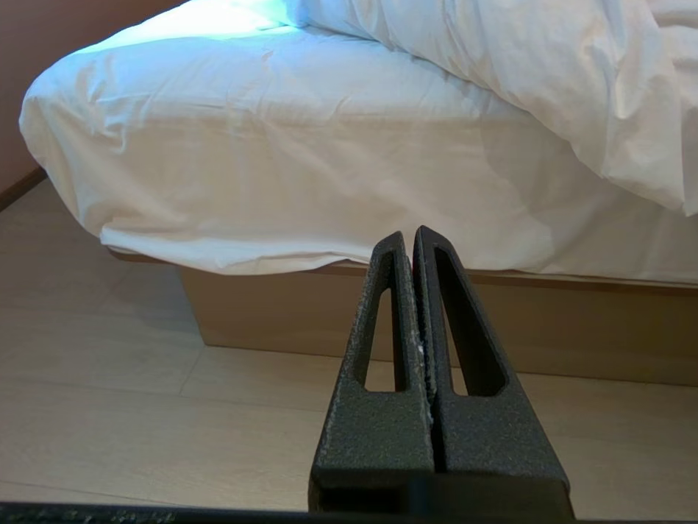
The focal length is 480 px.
the spot at pixel (519, 189) vs the spot at pixel (542, 369) farther:
The spot at pixel (542, 369)
the spot at pixel (542, 369)–the spot at pixel (57, 483) distance:
88.5 centimetres
farthest of the spot at pixel (652, 336) and the spot at pixel (19, 88):
The spot at pixel (19, 88)
depth to the spot at pixel (697, 219):
57.7 centimetres
the spot at pixel (40, 487) z-depth:
80.5 centimetres
the spot at pixel (57, 483) depth estimate:
81.2 centimetres
the spot at pixel (652, 336) to the spot at pixel (519, 189) dist:
41.4 centimetres
range the spot at pixel (19, 88) to the spot at pixel (697, 219):
186.3 centimetres
